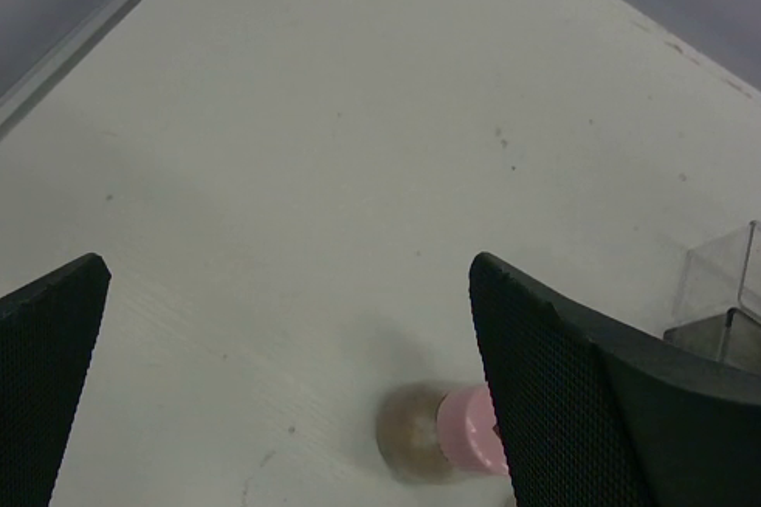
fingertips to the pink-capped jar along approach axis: 1.8in
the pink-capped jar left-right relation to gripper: right
